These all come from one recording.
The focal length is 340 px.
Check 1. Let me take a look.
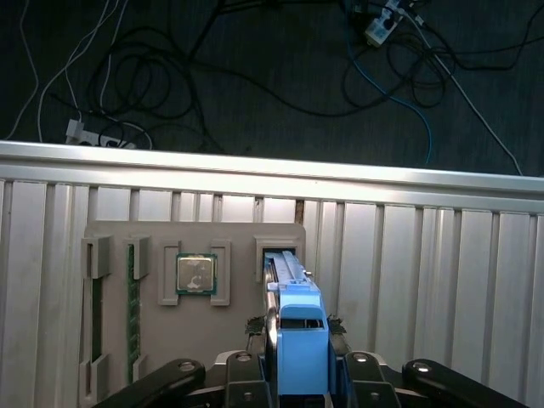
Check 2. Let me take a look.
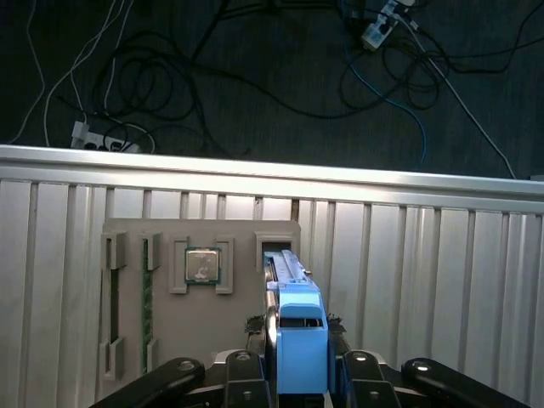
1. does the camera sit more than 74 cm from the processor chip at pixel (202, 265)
No
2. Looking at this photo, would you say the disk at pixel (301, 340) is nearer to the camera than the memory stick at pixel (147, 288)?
Yes
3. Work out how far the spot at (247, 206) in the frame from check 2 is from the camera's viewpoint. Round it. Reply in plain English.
It's 36 cm away.
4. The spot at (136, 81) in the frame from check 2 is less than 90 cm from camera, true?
No
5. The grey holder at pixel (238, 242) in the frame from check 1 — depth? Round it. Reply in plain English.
Its depth is about 32 cm.
